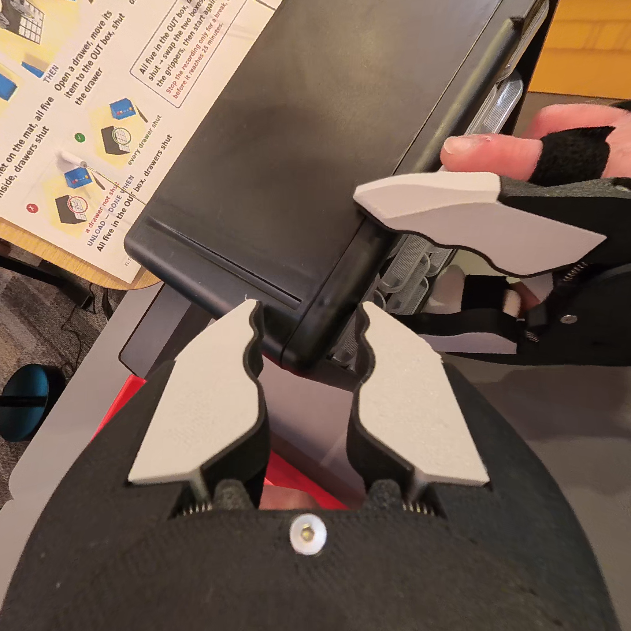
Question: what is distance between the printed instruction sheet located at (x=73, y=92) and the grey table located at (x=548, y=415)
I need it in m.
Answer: 0.470 meters

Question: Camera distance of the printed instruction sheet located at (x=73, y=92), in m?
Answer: 0.222 meters

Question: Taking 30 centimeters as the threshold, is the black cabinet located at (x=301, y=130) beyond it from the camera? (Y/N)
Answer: N

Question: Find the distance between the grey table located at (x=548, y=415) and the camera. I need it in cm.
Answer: 27.0 centimeters

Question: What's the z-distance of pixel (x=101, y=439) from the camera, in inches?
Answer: 2.6 inches

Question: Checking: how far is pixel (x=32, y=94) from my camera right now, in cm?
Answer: 21.3 centimeters

